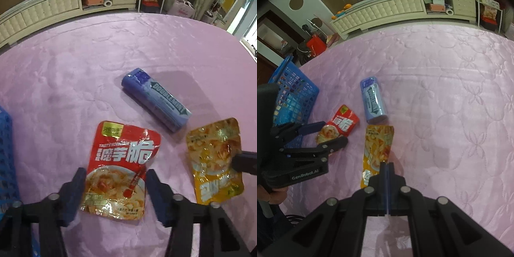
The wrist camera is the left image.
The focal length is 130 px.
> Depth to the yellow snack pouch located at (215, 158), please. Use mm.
approx. 111 millimeters
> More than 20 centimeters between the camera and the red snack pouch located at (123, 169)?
no
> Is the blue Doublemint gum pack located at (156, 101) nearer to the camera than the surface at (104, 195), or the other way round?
the surface at (104, 195)
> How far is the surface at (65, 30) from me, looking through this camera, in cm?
approx. 17.8 centimeters
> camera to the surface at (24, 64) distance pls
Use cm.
approx. 14.3 centimeters
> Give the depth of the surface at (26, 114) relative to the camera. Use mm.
approx. 117 millimeters
